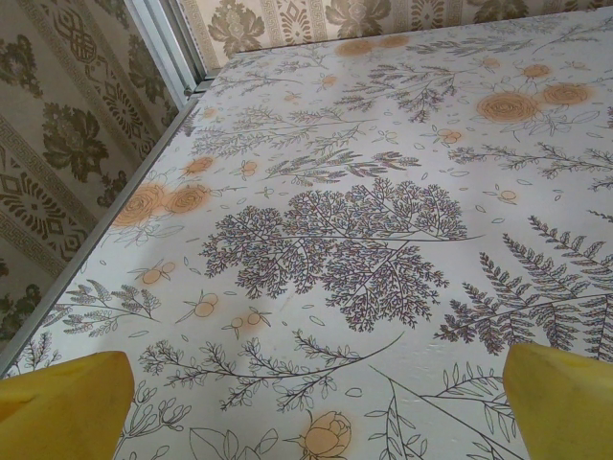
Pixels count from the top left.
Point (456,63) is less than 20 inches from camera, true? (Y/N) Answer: Y
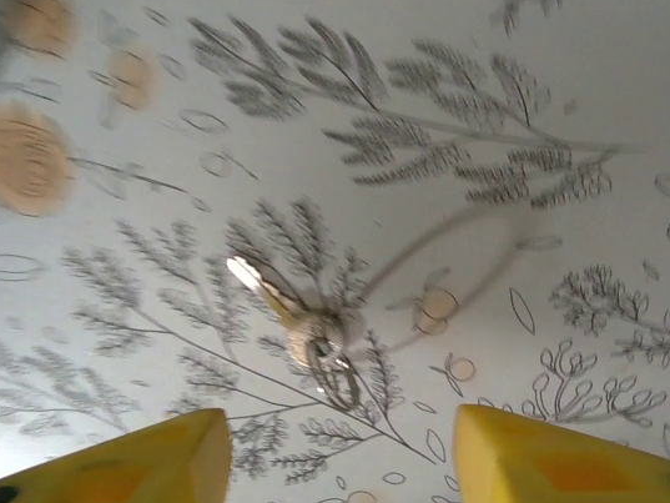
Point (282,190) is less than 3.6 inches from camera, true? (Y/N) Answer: N
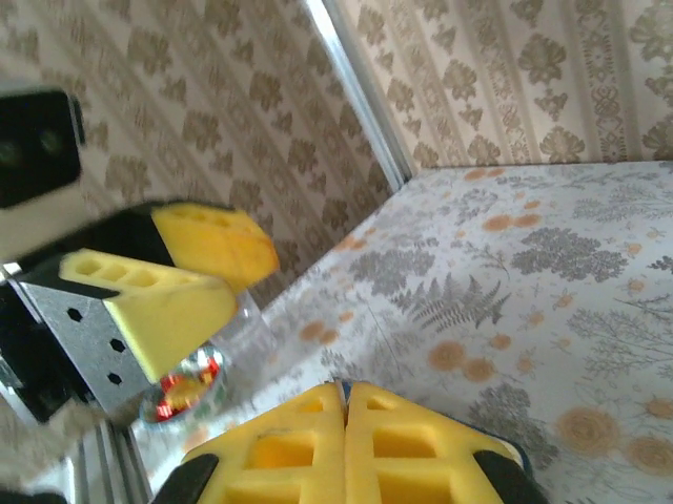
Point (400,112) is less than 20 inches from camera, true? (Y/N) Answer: N
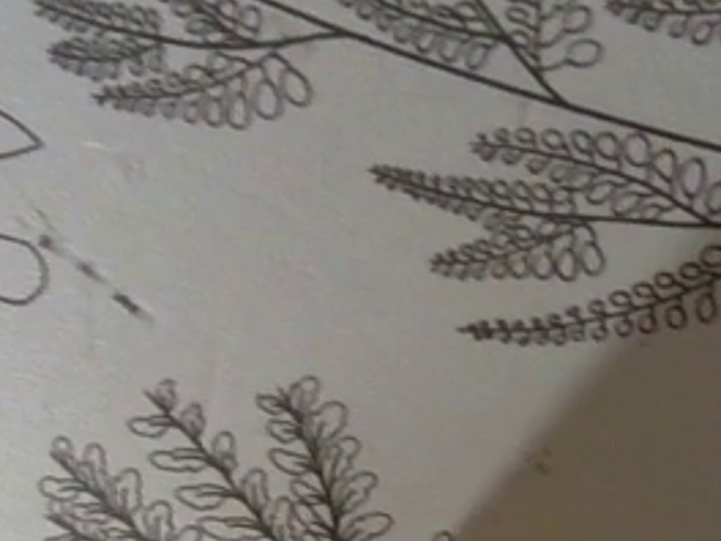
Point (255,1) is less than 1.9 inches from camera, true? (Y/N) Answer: N
